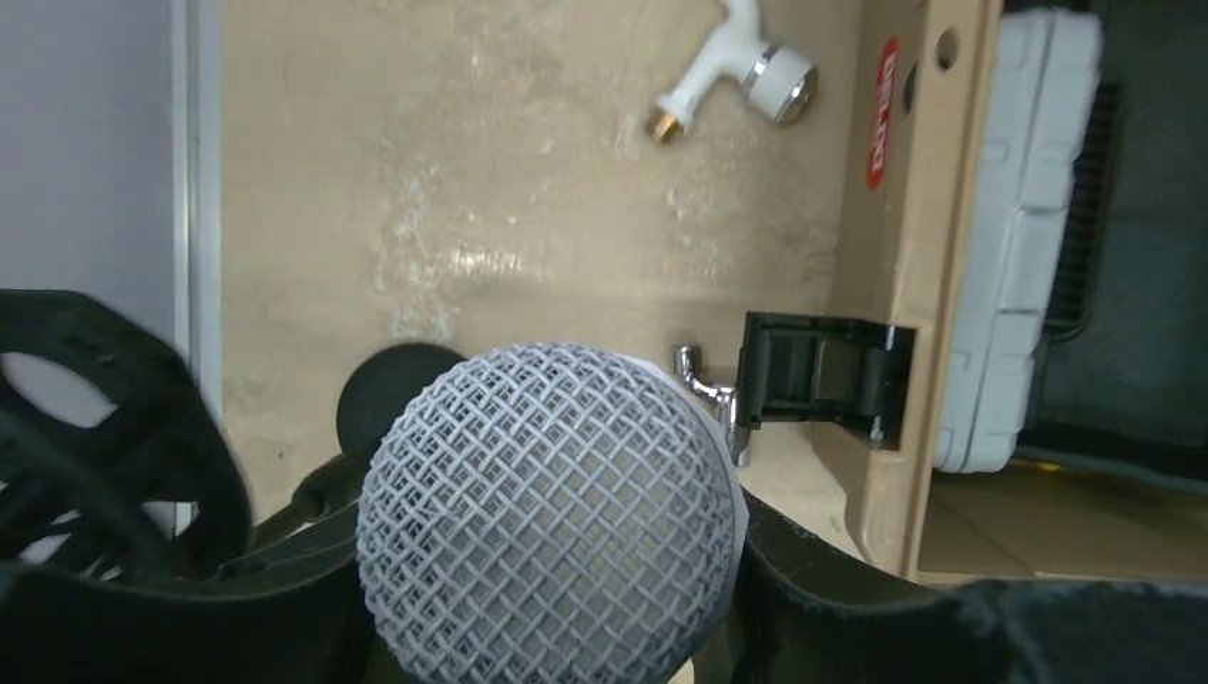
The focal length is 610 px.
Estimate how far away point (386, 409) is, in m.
0.405
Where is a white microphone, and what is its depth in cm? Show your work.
Location: (552, 523)
Edges: (359, 511), (747, 514)
Size in the image = √((747 - 359)² + (514 - 511)²) = 388 px
Actual size ≈ 5.3 cm
Depth = focal length · actual size / size in the image = 610 · 5.3 / 388 = 8.3 cm
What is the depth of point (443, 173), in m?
0.401
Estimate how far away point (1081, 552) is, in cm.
28.1
